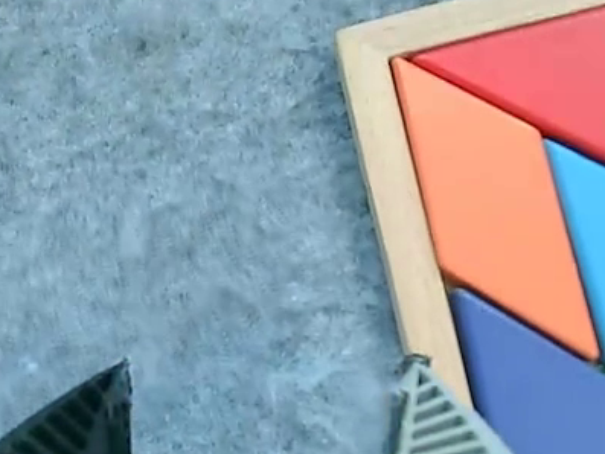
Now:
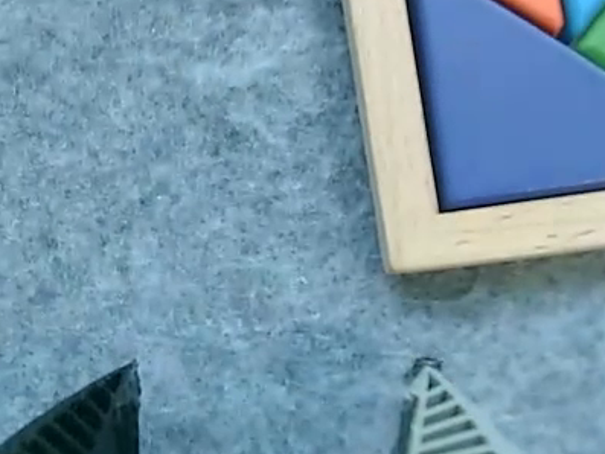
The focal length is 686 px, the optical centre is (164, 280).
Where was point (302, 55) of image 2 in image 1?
[365, 361]
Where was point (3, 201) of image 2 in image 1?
out of view
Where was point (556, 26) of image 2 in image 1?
[593, 354]
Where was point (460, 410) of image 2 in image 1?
on the gripper
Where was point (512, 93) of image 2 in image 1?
[558, 417]
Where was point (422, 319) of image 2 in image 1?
out of view
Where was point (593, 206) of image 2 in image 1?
out of view
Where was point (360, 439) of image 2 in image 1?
out of view
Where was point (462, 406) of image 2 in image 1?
on the gripper
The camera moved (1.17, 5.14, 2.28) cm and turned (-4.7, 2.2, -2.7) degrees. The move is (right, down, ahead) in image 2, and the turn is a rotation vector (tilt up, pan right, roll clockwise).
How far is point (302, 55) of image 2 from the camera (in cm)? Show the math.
In image 1: (365, 361)
Lens distortion: small
Corrected for the turn = (365, 361) rotated by (4.7, -2.2, 2.7) degrees = (333, 312)
Shift in y = 312 - 55 = 257 px
Pixels from centre = 312 - 280 = 32 px
Depth = (focal length * move down - pixels from centre * move ahead) / shift = (686 * 5.14 - 32 * 2.28) / 257 = (3526.04 - 72.96) / 257 = 3453.08 / 257 = 13.4 cm
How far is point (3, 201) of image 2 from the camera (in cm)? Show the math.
In image 1: out of view, so can't triangulate
Depth ~ 14.2 cm
